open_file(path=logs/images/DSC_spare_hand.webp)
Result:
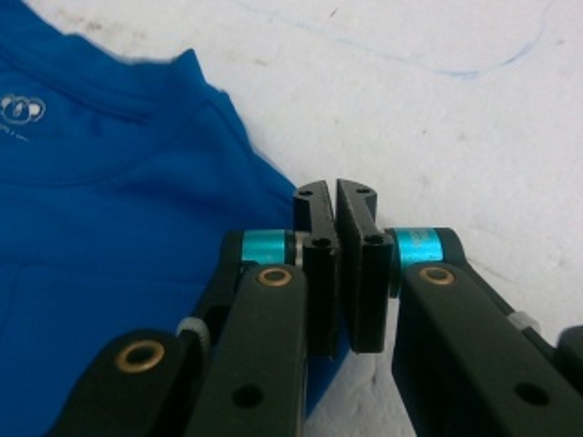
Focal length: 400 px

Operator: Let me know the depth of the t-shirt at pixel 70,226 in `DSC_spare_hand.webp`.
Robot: ~4.6 inches
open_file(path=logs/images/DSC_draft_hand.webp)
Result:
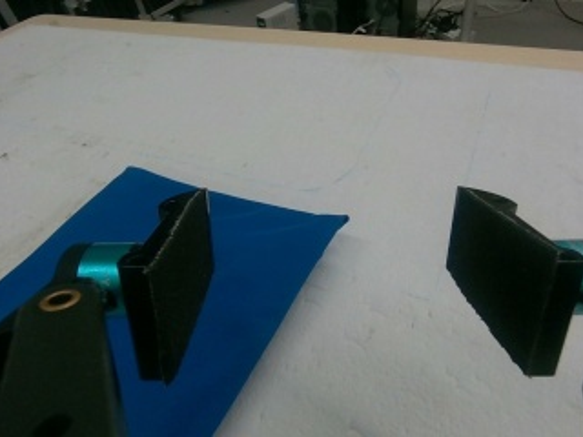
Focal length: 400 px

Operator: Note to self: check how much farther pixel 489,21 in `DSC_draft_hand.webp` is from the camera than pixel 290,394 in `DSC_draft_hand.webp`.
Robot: ~64.4 inches
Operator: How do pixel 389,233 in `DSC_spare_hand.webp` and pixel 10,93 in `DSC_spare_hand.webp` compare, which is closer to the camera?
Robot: pixel 389,233 in `DSC_spare_hand.webp`
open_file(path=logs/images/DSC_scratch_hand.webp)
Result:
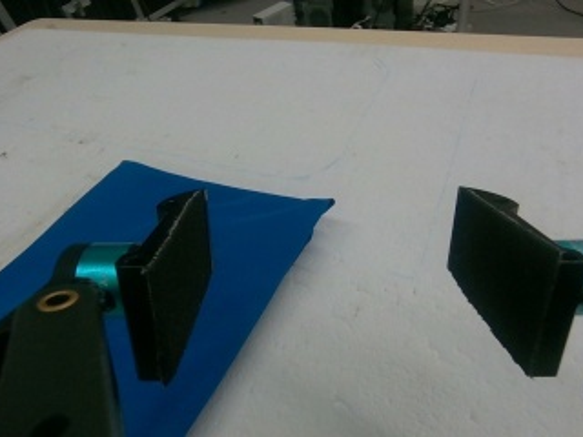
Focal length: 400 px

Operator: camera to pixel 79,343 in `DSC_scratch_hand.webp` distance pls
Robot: ~2.3 inches
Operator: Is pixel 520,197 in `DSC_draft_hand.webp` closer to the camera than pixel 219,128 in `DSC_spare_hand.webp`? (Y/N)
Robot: N
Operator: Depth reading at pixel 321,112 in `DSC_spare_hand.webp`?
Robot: ~5.5 inches
